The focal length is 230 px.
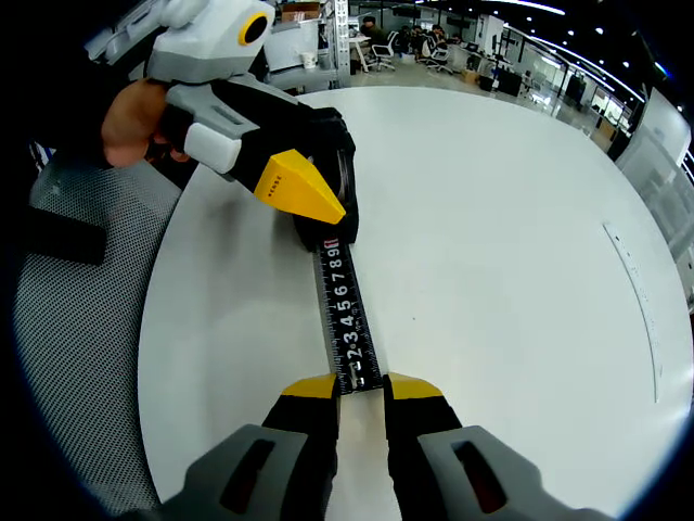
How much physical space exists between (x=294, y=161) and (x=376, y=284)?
0.309ft

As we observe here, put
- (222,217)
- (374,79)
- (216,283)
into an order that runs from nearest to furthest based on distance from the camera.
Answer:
1. (216,283)
2. (222,217)
3. (374,79)

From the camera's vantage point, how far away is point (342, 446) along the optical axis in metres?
0.103

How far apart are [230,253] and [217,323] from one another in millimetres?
62

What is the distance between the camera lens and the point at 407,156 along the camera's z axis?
232 mm

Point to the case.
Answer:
[322,173]

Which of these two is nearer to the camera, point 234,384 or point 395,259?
point 234,384

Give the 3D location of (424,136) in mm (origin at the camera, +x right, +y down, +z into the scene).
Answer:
(90, -173, 259)

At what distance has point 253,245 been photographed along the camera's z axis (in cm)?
17.7

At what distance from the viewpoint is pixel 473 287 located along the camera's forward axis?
15.1cm

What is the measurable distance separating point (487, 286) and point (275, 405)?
0.508 ft

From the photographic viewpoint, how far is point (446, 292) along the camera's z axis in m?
0.150

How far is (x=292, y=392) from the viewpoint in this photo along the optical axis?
0.083 metres

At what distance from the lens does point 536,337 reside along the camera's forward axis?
0.127 meters

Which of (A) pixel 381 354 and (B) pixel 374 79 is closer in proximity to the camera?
(A) pixel 381 354

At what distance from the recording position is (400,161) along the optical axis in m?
0.227

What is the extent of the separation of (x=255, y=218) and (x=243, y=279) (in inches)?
2.46

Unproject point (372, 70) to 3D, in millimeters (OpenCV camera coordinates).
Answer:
(276, -3360, 2841)
